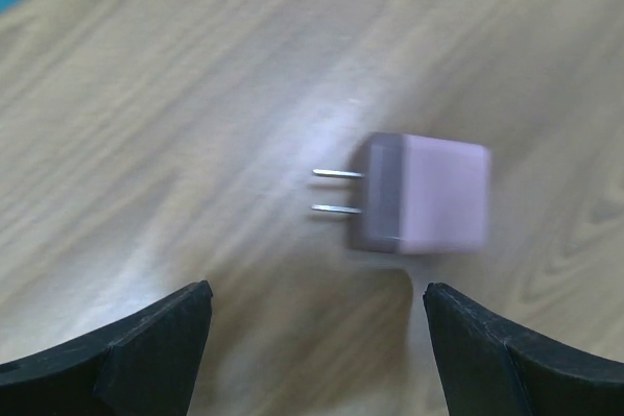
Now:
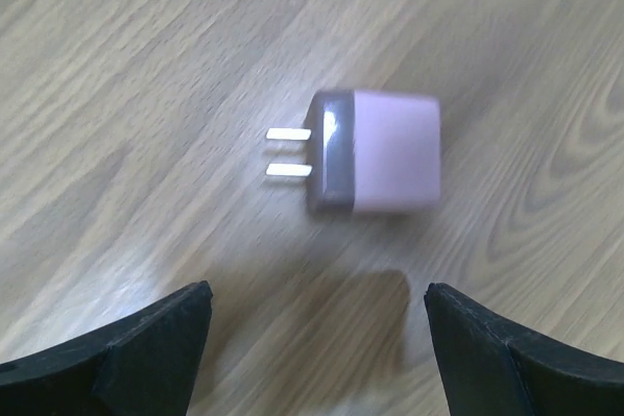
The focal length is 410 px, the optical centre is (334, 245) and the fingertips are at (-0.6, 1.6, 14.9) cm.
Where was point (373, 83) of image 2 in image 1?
[420, 122]
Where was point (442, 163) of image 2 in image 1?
[487, 210]
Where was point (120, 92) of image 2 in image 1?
[172, 120]
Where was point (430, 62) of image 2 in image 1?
[478, 103]
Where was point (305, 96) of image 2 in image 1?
[354, 133]
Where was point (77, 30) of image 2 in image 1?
[134, 58]
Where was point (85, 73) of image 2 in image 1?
[138, 101]
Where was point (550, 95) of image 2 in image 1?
[593, 141]
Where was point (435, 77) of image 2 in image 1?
[482, 118]
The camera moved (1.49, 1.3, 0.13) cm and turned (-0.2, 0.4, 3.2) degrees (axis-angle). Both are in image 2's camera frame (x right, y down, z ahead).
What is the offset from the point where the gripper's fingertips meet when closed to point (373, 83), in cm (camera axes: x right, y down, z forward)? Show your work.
In image 1: (420, 122)
Lens distortion: small
With the camera's turn undone = (420, 122) rotated by (0.2, -0.4, -3.2) degrees = (410, 116)
Shift in x = 410 - 373 = 37 px
Pixels from centre = 410 - 334 = 76 px
Depth = (focal length × move right - pixels from centre × move ahead) / shift = (410 × 1.49 - 76 × 0.13) / 37 = (610.9 - 9.88) / 37 = 601.02 / 37 = 16.2 cm
Right of the camera = (x - centre x) × depth / focal length = (373 - 334) × 16.2 / 410 = 1.5 cm
Down from the camera = (y - centre y) × depth / focal length = (83 - 245) × 16.2 / 410 = -6.4 cm
Offset = (right, down, depth) - fingertips = (1.5, -6.4, 16.2) - (-0.6, 1.6, 14.9) = (2.1, -8.0, 1.3) cm
Between the fingers? no
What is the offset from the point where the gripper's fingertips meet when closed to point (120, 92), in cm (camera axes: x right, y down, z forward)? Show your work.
In image 1: (172, 120)
Lens distortion: small
With the camera's turn undone = (172, 120) rotated by (0.2, -0.4, -3.2) degrees = (162, 127)
Shift in x = 162 - 120 = 42 px
Pixels from centre = 162 - 334 = -172 px
Depth = (focal length × move right - pixels from centre × move ahead) / shift = (410 × 1.49 - (-172) × 0.13) / 42 = (610.9 - (-22.36)) / 42 = 633.26 / 42 = 15.1 cm
Right of the camera = (x - centre x) × depth / focal length = (120 - 334) × 15.1 / 410 = -7.9 cm
Down from the camera = (y - centre y) × depth / focal length = (92 - 245) × 15.1 / 410 = -5.6 cm
Offset = (right, down, depth) - fingertips = (-7.9, -5.6, 15.1) - (-0.6, 1.6, 14.9) = (-7.3, -7.2, 0.2) cm
Between the fingers? no
